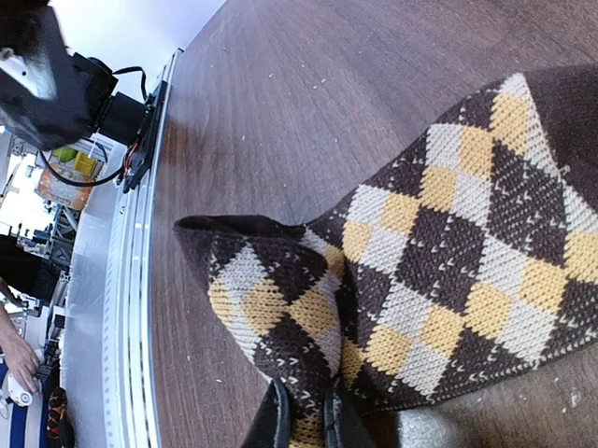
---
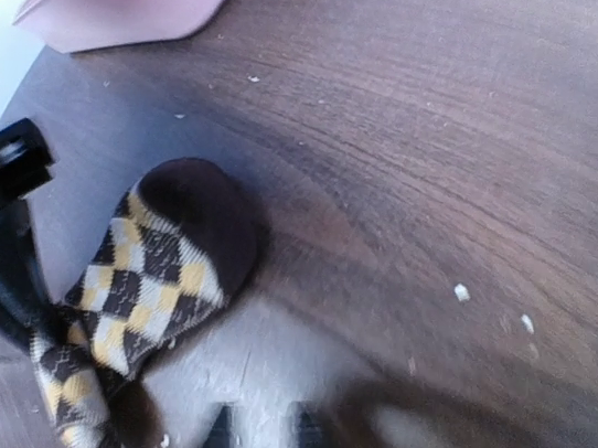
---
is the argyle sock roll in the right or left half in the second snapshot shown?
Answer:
left
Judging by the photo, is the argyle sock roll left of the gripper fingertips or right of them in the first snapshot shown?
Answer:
right
